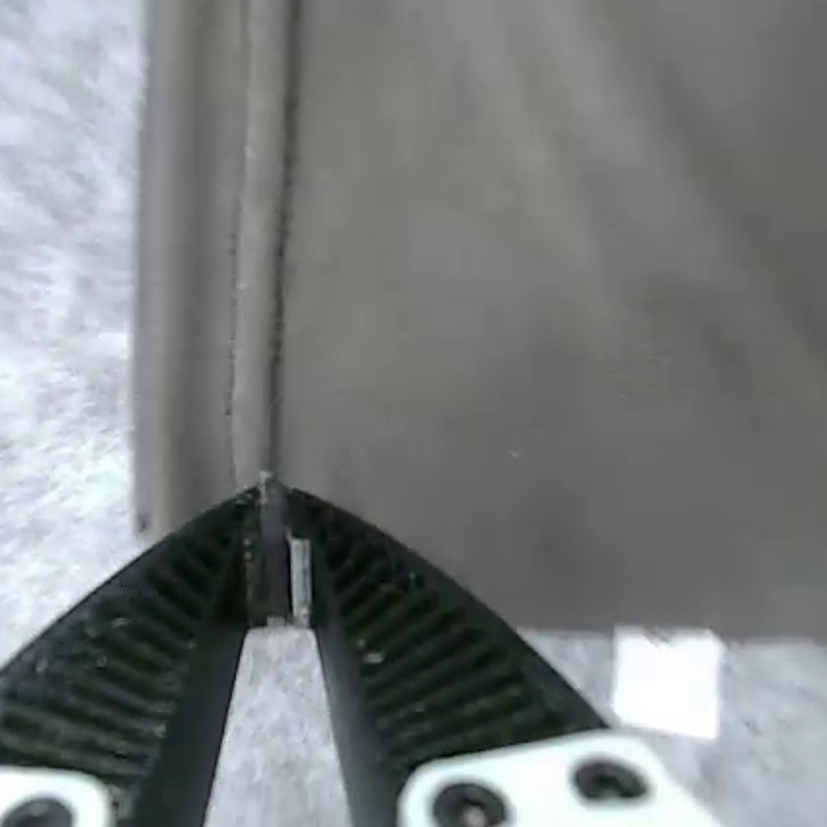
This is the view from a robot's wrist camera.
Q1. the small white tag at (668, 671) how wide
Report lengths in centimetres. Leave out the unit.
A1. 2

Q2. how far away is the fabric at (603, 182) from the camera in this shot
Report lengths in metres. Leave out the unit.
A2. 0.13

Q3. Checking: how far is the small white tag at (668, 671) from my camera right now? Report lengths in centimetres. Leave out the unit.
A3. 15

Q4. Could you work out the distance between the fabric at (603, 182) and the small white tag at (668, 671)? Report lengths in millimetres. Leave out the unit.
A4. 83

